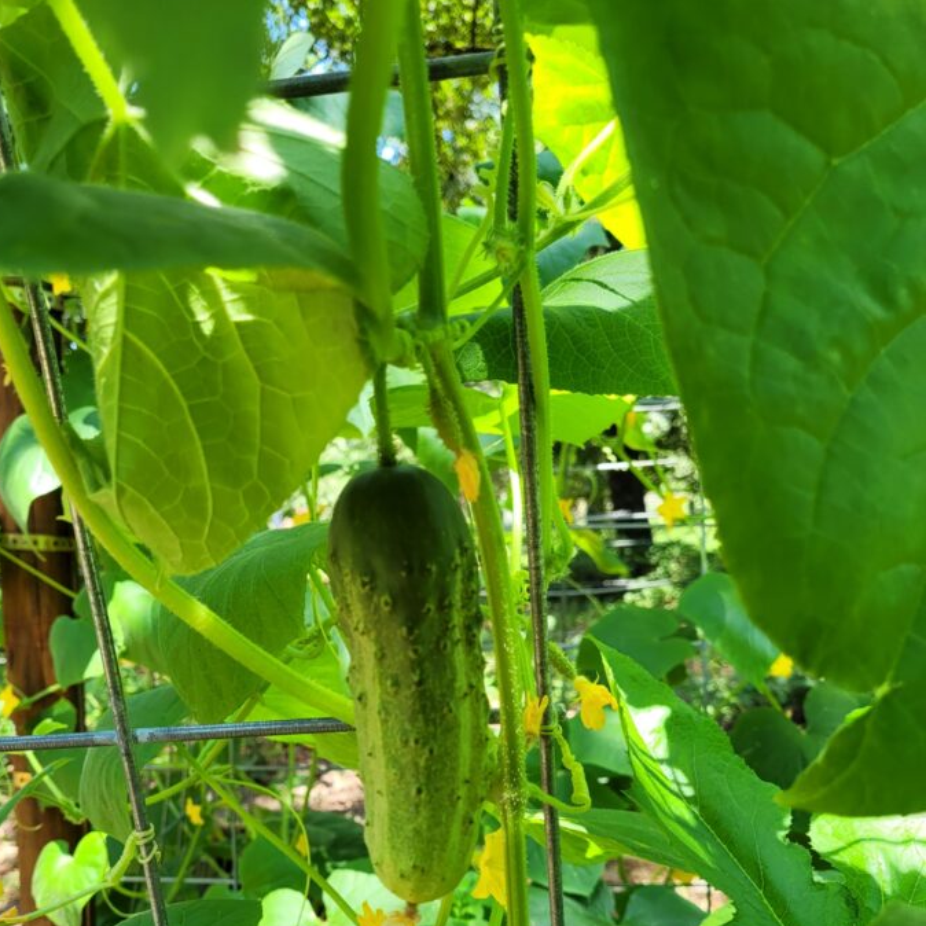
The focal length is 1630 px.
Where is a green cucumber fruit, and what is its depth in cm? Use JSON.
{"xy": [412, 671], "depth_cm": 46.5}
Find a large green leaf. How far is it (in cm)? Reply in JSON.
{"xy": [750, 859], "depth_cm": 62.9}
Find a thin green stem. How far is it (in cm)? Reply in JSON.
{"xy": [496, 574], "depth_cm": 50.8}
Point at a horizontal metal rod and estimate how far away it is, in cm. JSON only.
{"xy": [274, 89], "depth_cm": 51.1}
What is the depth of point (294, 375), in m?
0.43
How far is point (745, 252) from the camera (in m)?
0.34
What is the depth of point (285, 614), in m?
0.61
